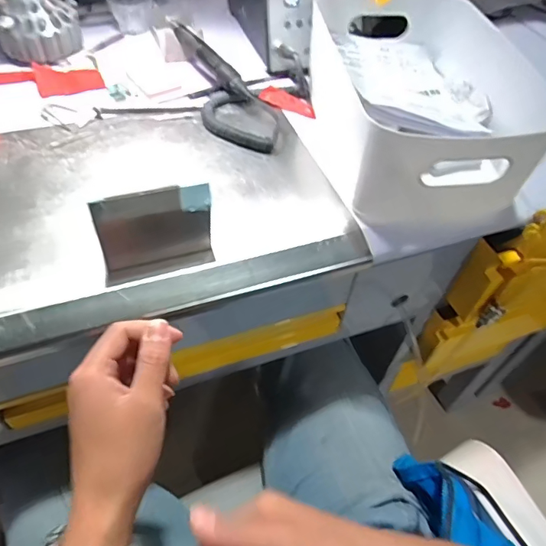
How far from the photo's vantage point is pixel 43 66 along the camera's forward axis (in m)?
0.614

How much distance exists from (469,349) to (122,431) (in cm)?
122.6

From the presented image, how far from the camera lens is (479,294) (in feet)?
1.977

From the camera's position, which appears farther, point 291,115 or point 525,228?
point 291,115

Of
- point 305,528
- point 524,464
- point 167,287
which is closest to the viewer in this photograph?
point 305,528

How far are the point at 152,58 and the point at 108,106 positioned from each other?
0.141 m

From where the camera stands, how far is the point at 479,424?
1.269 m

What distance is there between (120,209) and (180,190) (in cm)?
5.0

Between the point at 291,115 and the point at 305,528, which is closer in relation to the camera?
the point at 305,528

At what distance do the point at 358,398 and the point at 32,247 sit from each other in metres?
0.432

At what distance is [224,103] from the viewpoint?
1.979ft

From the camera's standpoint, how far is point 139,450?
0.294 meters

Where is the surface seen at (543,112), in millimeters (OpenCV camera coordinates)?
(279, -166, 482)

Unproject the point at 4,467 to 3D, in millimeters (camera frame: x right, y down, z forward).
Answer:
(-341, 247, 596)

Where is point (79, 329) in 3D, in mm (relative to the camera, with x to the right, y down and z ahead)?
(-165, 48, 400)

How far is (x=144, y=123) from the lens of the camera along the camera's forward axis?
0.575 meters

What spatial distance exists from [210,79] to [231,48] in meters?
0.097

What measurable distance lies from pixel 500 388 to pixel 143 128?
3.866 ft

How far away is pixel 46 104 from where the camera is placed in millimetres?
573

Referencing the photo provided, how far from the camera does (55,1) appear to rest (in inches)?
24.41

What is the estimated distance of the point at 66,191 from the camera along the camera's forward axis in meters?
0.486

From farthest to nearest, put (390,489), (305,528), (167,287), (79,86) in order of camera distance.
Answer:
1. (79,86)
2. (390,489)
3. (167,287)
4. (305,528)
